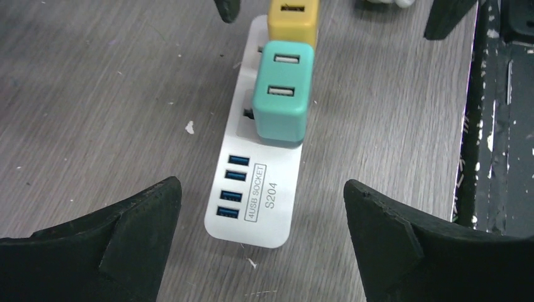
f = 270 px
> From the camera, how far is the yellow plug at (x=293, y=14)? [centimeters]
13.9 centimeters
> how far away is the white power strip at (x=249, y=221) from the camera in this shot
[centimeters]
15.1 centimeters
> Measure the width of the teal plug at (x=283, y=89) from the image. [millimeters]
25 millimeters
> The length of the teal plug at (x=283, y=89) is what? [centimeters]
5.1 centimeters
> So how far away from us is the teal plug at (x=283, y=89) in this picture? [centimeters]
12.6 centimeters
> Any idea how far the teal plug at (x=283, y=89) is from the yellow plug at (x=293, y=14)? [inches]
1.7 inches
